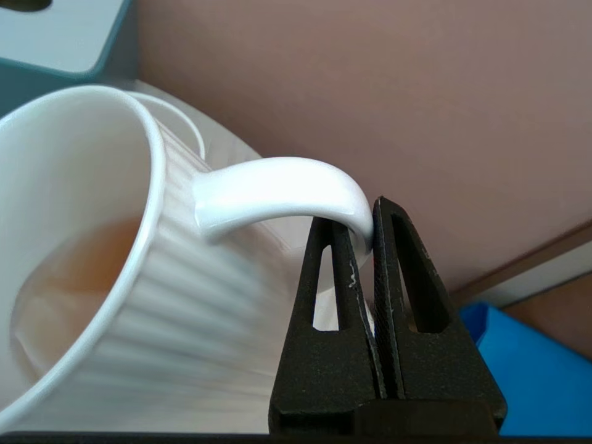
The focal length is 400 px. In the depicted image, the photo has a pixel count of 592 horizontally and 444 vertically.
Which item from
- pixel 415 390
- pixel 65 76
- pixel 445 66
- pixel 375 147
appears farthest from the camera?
pixel 375 147

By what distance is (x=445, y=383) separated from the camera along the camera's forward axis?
6.9 cm

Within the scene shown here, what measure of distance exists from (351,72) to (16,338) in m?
0.294

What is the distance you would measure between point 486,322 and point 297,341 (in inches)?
18.23

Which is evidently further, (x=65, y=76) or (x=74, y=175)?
(x=65, y=76)

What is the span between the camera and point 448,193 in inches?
16.72

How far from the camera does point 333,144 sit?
1.319 ft

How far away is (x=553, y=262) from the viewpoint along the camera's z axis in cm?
45.2

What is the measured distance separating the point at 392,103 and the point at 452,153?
0.083 m

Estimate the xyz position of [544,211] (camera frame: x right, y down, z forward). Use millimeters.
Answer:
(275, -11, 416)

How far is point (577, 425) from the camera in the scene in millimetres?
454

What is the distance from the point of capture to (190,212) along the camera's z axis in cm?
8.6

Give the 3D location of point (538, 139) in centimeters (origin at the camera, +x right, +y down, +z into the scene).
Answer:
(22.1, -7.5, 34.4)

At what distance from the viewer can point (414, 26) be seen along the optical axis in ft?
0.971

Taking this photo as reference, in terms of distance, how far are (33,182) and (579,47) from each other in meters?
0.348

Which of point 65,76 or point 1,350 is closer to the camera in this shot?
point 1,350

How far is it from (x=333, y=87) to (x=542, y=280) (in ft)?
1.220

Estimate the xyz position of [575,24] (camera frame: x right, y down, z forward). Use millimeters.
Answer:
(200, -142, 267)

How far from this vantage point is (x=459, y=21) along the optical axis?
28.5cm

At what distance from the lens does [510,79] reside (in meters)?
0.308

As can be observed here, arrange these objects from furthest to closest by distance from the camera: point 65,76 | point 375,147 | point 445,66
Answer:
point 375,147
point 445,66
point 65,76

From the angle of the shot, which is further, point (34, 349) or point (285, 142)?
point (285, 142)

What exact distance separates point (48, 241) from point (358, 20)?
26.3 centimetres
